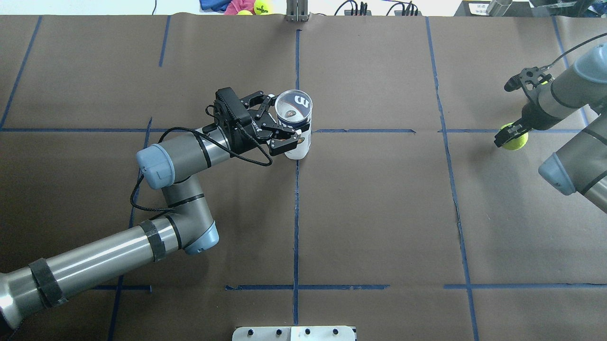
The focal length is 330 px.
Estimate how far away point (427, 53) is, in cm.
98.9
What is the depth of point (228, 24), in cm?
102.6
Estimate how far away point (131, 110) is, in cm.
91.9
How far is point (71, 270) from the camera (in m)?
0.54
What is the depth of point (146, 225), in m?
0.63
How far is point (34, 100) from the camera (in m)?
0.92
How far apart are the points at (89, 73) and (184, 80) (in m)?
0.28
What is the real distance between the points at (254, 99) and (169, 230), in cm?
31.5
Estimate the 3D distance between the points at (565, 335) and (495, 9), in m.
0.95
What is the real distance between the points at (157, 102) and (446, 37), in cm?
87.9
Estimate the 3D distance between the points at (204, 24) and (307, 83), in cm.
38.1
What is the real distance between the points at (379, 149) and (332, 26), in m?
0.43
